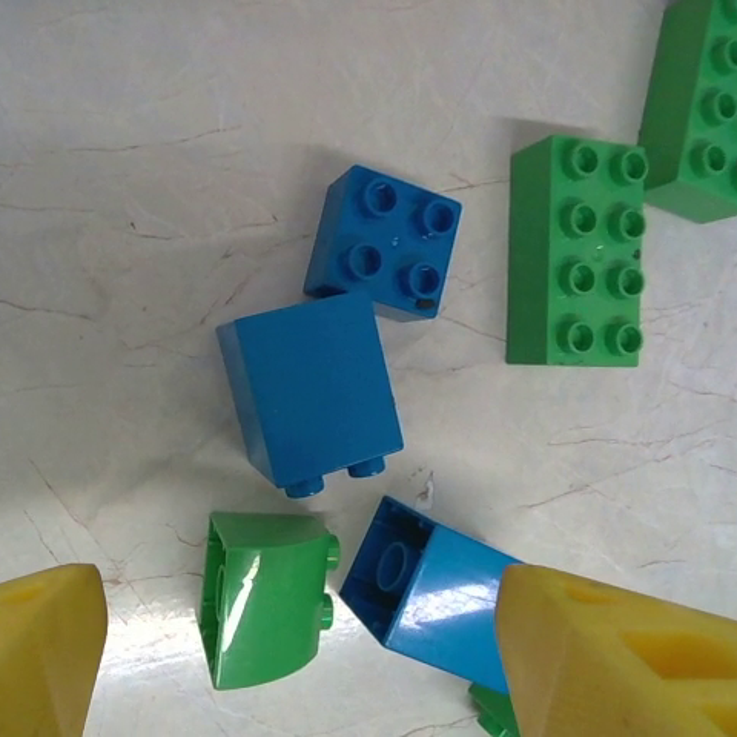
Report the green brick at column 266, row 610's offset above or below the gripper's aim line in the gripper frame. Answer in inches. Down: 1.4 in.
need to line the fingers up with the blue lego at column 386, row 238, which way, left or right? Right.
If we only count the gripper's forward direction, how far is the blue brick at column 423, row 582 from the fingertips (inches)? About 1.5 in.
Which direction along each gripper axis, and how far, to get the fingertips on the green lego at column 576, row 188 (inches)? Right: 3.0 in, up: 1.8 in and forward: 4.1 in.
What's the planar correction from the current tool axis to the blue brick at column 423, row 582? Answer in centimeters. Right: 2.9 cm and down: 3.5 cm.
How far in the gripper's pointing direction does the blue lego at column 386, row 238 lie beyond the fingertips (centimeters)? About 8.2 cm.
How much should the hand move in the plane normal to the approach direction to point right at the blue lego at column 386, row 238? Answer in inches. Right: 0.9 in and up: 1.4 in.
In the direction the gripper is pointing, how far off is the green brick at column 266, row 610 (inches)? About 1.2 in.
